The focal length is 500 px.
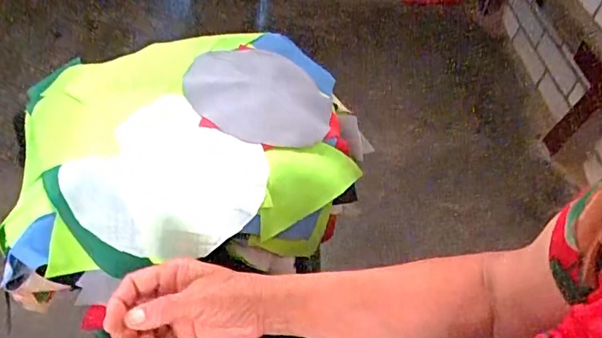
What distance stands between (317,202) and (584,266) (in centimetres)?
31.8

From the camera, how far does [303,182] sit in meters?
0.563

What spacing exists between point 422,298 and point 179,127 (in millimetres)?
307

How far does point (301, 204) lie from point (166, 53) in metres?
0.279

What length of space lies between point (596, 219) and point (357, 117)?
0.456 meters

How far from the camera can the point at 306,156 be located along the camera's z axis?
578 mm

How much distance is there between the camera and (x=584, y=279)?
0.291 m

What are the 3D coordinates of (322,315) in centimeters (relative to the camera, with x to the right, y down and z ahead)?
(1.8, 12.5, 42.6)

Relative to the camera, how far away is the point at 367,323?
0.427m

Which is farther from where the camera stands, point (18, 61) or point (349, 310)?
point (18, 61)

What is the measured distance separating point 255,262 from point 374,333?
0.524 ft

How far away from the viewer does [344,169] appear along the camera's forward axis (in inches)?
24.46

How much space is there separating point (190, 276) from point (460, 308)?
226 millimetres

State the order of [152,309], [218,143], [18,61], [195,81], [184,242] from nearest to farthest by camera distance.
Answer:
1. [152,309]
2. [184,242]
3. [218,143]
4. [195,81]
5. [18,61]

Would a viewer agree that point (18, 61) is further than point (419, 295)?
Yes

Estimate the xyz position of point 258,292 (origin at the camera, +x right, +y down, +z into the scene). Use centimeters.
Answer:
(-3.5, 10.1, 41.3)

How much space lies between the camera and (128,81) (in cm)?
67.1

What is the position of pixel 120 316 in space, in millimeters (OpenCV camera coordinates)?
(-139, 114, 392)

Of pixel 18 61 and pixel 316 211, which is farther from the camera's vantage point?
pixel 18 61

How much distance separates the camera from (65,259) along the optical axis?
476 millimetres

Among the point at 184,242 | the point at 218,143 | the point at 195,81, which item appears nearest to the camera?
the point at 184,242

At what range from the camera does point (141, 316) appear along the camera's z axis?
38.9 cm

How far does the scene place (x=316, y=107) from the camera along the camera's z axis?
0.688 meters
